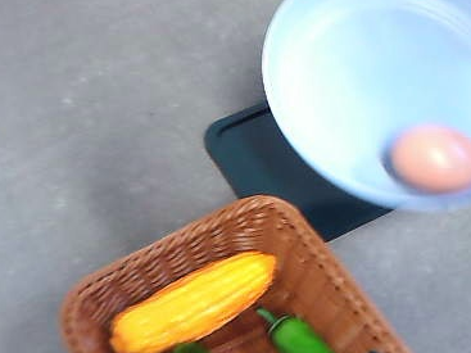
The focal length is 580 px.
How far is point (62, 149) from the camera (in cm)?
59.0
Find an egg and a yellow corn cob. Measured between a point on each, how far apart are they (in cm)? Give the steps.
Egg: pixel (433, 158), depth: about 44.9 cm
Yellow corn cob: pixel (204, 299), depth: about 43.2 cm
Offset in the image plane: about 20.4 cm
Depth offset = 44.9 - 43.2 = 1.7 cm
Total distance = sqrt(offset in the image plane^2 + depth offset^2) = sqrt(20.4^2 + 1.7^2) = 20.5 cm
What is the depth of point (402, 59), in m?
0.493
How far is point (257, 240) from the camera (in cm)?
48.3
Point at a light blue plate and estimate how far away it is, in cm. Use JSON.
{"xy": [376, 53], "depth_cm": 49.3}
